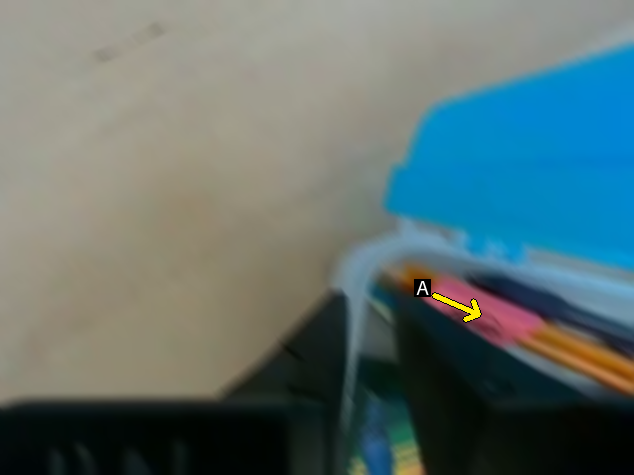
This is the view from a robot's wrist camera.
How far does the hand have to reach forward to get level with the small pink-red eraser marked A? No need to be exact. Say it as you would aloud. three centimetres
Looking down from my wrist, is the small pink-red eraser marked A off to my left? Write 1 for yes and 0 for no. 0
